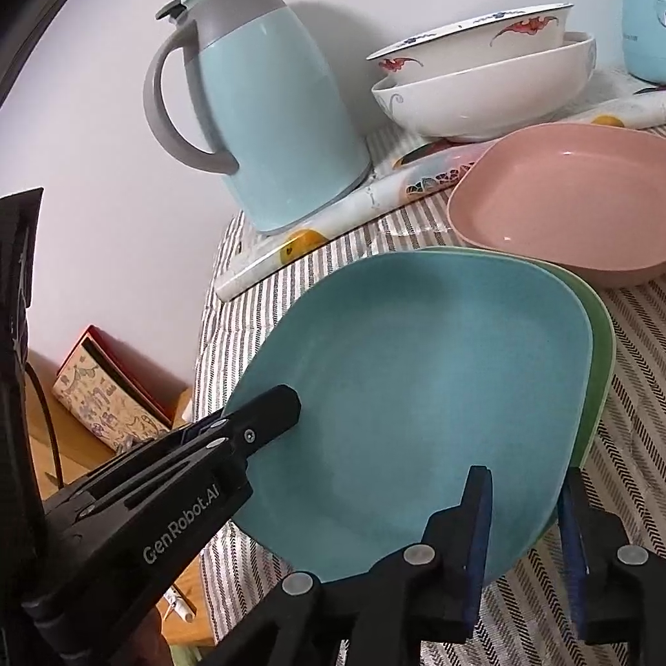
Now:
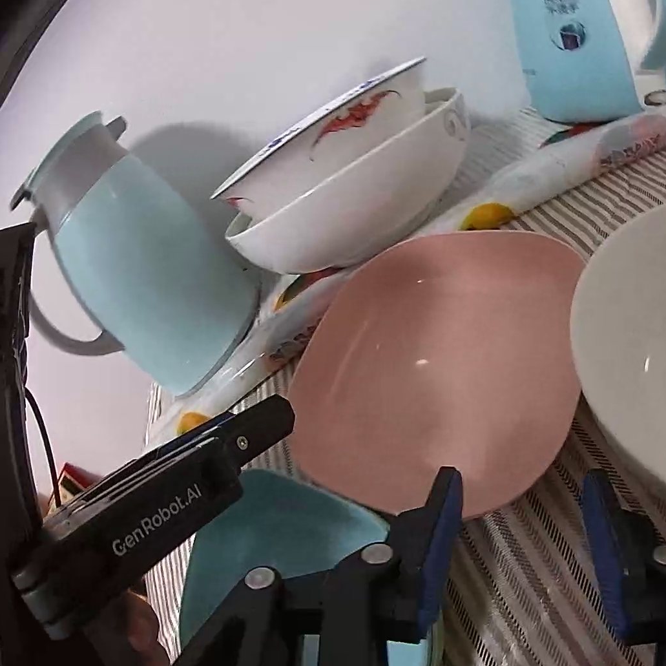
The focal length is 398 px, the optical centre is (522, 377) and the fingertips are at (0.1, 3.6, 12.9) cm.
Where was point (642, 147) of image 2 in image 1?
out of view
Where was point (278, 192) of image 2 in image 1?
[448, 63]
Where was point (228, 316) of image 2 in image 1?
[344, 167]
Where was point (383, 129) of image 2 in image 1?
[542, 44]
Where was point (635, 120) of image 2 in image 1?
out of view
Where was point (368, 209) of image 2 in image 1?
[518, 96]
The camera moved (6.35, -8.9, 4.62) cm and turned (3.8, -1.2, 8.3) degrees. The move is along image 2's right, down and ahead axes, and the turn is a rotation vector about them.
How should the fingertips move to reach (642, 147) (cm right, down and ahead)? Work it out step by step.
Match in image 1: out of view, so can't triangulate
Estimated depth ≈ 23.8 cm
Right of the camera ≈ 8.5 cm
Down from the camera ≈ -16.3 cm
From the fingertips = (right, down, depth) − fingertips = (8.5, -16.3, 23.8) − (0.1, 3.6, 12.9) = (8.4, -19.9, 10.9) cm
If I closed now, would that point be between the fingertips? no
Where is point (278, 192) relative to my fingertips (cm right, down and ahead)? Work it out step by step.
Match in image 1: (448, 63)
Lens distortion: too large to triangulate
Estimated depth ≈ 17.6 cm
Right of the camera ≈ -13.7 cm
Down from the camera ≈ -10.4 cm
From the fingertips = (right, down, depth) − fingertips = (-13.7, -10.4, 17.6) − (0.1, 3.6, 12.9) = (-13.8, -14.0, 4.7) cm
If I closed now, would that point be between the fingertips? no
